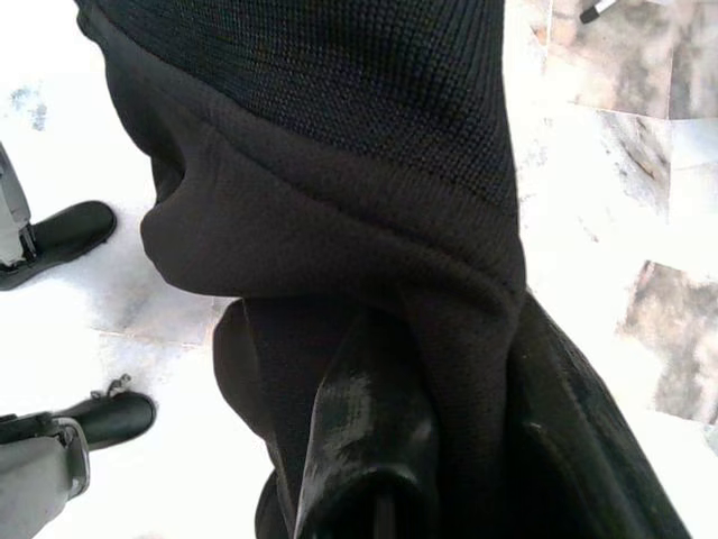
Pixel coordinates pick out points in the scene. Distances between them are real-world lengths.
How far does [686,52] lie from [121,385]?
54.55 inches

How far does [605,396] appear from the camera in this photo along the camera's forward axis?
0.06 meters

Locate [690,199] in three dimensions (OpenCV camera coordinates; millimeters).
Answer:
(743, -148, 1005)

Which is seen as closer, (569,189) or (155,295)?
(155,295)

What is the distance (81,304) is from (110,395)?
139 millimetres

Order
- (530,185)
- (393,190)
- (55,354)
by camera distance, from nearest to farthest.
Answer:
(393,190) → (55,354) → (530,185)

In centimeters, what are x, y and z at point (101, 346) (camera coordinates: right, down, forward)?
(-37.4, 11.8, 65.8)

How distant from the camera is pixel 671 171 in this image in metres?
1.00

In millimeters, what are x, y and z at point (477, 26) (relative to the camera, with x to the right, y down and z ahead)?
(16, -33, 61)

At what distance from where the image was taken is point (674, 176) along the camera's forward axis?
100.5 centimetres

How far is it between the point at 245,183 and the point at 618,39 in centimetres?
124.3

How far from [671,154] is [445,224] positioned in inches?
47.44

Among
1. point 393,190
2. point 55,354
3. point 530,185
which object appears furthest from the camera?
point 530,185

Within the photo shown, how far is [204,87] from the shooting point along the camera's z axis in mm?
78

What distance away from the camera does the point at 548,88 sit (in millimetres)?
956

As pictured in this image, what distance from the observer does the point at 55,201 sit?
67.0cm

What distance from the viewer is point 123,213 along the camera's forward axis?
2.276ft

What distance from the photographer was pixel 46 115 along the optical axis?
687 millimetres

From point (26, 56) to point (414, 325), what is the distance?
2.891 feet

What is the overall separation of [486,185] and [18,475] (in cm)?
37.1

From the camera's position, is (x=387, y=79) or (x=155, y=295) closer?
(x=387, y=79)

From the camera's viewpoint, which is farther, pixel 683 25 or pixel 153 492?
pixel 683 25

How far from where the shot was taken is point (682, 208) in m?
0.99
